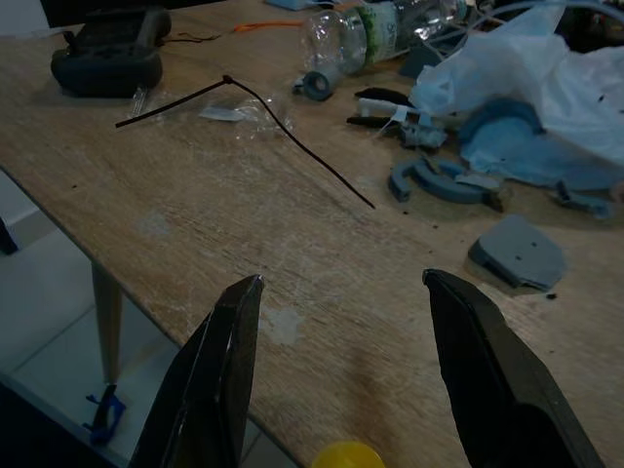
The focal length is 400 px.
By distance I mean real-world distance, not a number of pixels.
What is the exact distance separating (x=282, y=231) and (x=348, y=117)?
172 millimetres

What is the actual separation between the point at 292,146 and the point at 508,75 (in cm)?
16.8

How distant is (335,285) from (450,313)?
0.401 ft

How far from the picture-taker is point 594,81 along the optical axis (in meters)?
0.284

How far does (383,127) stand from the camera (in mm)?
349

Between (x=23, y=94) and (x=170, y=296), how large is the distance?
0.291 m

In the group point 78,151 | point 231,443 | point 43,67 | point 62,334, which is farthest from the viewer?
point 62,334

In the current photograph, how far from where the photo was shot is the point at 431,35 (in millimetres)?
451

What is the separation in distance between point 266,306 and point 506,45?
0.804 ft

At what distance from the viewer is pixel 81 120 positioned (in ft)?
1.076

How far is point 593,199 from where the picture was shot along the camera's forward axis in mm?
284

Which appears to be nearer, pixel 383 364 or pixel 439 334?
pixel 439 334

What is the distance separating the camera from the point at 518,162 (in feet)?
0.993

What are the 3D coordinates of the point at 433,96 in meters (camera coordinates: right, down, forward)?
(0.101, -0.111, 0.327)

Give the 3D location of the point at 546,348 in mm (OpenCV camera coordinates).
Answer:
(115, 59, 193)

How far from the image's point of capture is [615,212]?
0.287m

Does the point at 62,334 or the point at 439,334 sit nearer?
the point at 439,334

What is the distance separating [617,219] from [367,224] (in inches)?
7.27

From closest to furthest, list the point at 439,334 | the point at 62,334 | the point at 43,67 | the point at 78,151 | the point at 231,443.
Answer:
the point at 231,443
the point at 439,334
the point at 78,151
the point at 43,67
the point at 62,334

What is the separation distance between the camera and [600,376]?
18.4cm

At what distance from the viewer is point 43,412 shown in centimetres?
82.4

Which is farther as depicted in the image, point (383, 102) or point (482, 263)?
point (383, 102)

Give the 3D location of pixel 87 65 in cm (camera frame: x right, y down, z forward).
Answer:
(-19.6, -14.2, 34.1)
